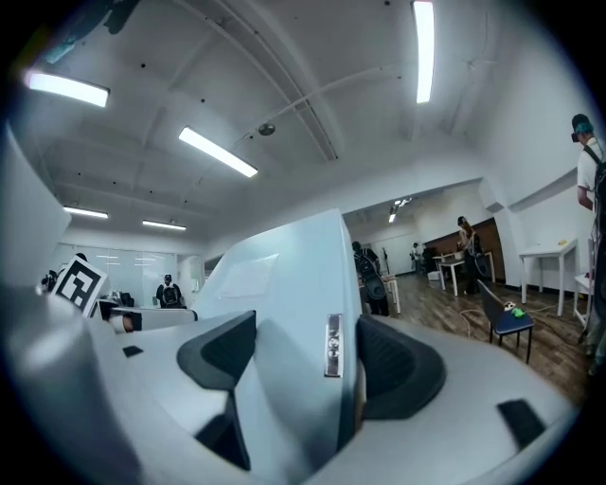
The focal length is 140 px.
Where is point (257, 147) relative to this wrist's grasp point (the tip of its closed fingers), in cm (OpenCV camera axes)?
(-95.3, -197.2, 233.2)

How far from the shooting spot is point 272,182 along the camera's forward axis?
11.631 feet

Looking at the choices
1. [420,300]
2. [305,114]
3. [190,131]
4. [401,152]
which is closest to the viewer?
[190,131]

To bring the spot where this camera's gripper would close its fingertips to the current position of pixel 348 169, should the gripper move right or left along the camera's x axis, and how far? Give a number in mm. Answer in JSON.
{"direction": "right", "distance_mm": 915}

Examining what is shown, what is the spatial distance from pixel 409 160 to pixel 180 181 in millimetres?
5134

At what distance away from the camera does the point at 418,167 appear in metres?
2.095

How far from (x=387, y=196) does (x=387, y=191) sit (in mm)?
96

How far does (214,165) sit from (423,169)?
14.067 ft

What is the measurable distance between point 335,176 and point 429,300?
359.3 centimetres

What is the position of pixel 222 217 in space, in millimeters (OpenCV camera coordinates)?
(-2815, -903, 4435)

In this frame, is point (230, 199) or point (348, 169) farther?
point (230, 199)

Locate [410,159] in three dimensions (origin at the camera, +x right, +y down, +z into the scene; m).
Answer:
(2.044, -1.640, 2.164)

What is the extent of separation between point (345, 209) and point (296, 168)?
1.632m

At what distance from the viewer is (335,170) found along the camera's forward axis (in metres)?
2.827

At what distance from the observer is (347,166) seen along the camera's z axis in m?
2.717

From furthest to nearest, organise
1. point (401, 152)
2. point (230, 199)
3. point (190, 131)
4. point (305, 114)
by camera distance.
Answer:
point (230, 199), point (401, 152), point (305, 114), point (190, 131)

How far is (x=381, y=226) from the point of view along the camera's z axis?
6.174 metres

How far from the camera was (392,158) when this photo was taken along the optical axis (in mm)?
2324

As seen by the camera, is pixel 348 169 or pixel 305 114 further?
pixel 348 169

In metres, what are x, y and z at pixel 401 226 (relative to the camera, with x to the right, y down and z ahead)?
(4.433, -0.778, 5.801)

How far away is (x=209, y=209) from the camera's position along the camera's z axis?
425.3 centimetres

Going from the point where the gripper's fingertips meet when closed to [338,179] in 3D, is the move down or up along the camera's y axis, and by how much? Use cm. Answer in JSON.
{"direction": "up", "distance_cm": 139.7}

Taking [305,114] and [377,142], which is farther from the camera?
[377,142]

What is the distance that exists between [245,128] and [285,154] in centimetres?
101.4

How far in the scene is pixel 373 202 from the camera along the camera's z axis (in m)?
2.444

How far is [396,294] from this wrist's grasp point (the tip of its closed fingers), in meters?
3.286

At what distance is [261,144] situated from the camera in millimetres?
2393
